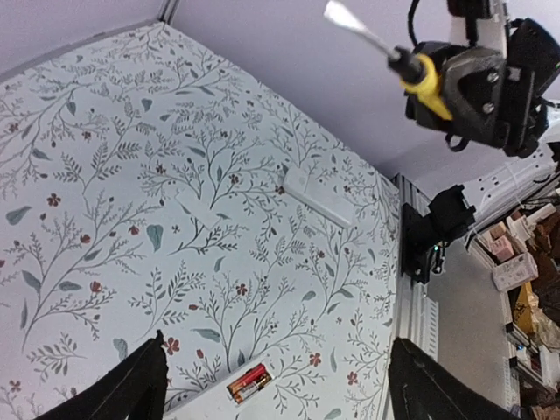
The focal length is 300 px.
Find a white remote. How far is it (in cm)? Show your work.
Location: (298, 184)
Edge pixels: (285, 175), (352, 220)
Apparent size = sqrt((352 - 285)^2 + (220 - 175)^2) = 81 px
True size ≈ 13.3 cm
Depth = focal length * true size / apparent size = 300 * 13.3 / 81 = 49.3 cm
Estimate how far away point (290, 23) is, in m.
0.571
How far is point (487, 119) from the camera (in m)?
0.159
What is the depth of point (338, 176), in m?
0.563
